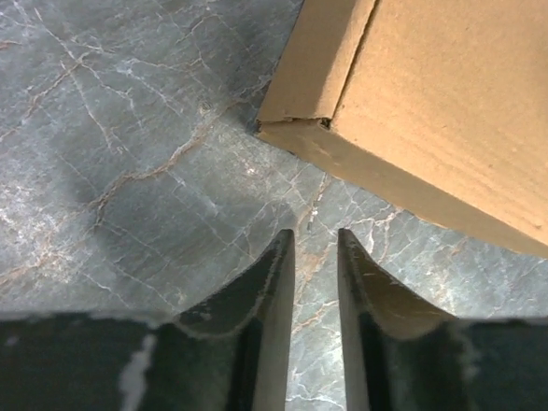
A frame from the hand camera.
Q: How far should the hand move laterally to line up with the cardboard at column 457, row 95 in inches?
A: 1.9 right
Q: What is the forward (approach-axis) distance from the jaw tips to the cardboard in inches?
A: 1.1
